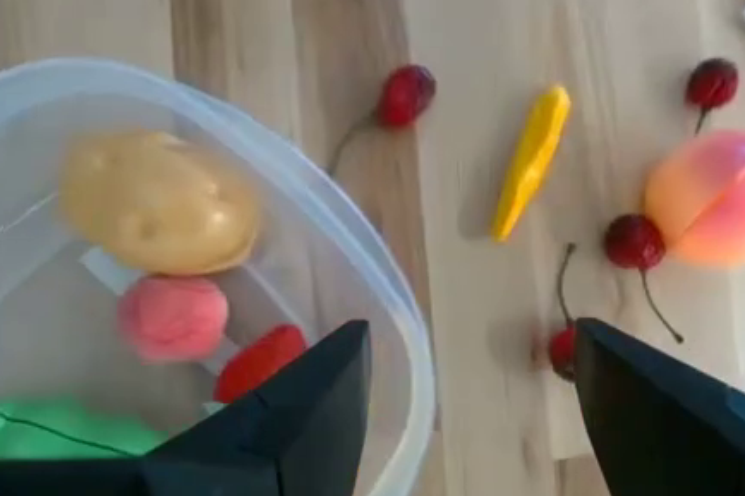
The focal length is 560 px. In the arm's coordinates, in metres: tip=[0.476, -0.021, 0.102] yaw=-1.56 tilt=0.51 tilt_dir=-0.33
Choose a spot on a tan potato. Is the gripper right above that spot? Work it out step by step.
Tan potato: at (160, 201)
Spot straight below the gripper: (401, 328)
Gap right in the image ≈ -0.077 m
Gap up in the image ≈ 0.038 m
Image right, in the arm's axes = (cos(yaw), sin(yaw)) = (cos(-1.56), sin(-1.56)) = (0.011, -1.000)
Image up, in the arm's axes = (-sin(yaw), cos(yaw)) = (1.000, 0.011)
Move = gap right · image right + gap up · image up = -0.077 · (0.011, -1.000) + 0.038 · (1.000, 0.011) = (0.037, 0.077) m
Target = tip + move = (0.476, -0.021) + (0.037, 0.077) = (0.513, 0.056) m
Length of the move = √(0.037² + 0.077²) = 0.085 m
Lined up (within 0.02 m)? 0.085 ≥ 0.02, so no
